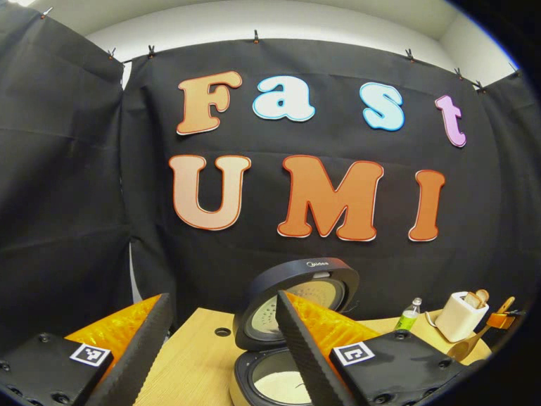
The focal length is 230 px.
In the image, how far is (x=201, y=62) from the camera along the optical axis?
80.7 centimetres

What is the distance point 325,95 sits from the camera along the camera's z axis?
0.74 metres

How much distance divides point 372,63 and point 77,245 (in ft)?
4.60

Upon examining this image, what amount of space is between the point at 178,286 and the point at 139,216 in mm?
437

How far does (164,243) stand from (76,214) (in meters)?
0.44

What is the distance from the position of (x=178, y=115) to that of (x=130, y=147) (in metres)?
0.30

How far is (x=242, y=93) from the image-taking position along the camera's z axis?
78.5 centimetres

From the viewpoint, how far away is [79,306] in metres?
0.52

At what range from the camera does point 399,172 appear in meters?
0.69

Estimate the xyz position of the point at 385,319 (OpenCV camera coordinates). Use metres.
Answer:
(0.513, 0.532, 0.736)

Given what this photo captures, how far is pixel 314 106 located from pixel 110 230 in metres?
0.99

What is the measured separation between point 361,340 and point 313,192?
2.245 ft

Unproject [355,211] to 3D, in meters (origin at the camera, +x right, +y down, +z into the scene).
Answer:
(0.294, 0.032, 0.735)

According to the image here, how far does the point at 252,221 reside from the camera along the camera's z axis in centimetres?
79.9

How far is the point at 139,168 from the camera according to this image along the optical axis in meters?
0.89

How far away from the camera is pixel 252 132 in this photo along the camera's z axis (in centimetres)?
78.4

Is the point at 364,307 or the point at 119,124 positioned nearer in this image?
the point at 364,307

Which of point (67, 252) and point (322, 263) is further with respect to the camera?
point (67, 252)

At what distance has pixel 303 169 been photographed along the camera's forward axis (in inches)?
29.66

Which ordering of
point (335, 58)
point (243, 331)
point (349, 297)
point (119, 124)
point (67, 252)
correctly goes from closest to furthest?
point (243, 331), point (349, 297), point (67, 252), point (335, 58), point (119, 124)

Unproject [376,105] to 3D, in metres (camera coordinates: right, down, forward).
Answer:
(0.414, -0.396, 0.696)

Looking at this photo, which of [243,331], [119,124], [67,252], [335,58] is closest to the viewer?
[243,331]
